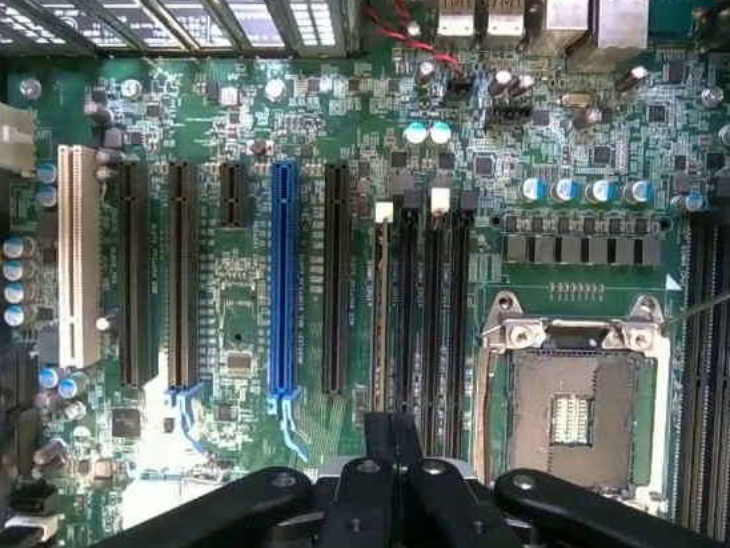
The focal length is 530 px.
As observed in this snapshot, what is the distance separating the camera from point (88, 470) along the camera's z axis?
0.216m

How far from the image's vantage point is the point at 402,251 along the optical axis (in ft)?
0.678

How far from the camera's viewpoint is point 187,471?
216mm

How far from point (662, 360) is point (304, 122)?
0.171 metres

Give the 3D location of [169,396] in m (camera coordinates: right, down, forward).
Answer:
(-0.076, 0.048, 0.201)

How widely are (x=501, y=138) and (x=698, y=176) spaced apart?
0.258ft

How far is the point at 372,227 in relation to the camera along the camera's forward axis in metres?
0.209

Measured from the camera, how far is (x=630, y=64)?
0.664 ft

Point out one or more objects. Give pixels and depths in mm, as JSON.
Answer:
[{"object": "single green motherboard", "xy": [245, 114], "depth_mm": 207}, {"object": "ram", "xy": [382, 322], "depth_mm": 209}]

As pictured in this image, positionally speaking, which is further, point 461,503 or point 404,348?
point 404,348

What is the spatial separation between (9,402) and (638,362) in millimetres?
246

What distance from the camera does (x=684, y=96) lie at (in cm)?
20.5

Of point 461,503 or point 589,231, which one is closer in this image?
point 461,503

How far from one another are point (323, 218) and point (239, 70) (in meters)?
0.068

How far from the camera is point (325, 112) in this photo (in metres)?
0.207

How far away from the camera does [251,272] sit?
0.211m

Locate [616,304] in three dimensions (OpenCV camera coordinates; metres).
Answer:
(0.100, 0.012, 0.210)
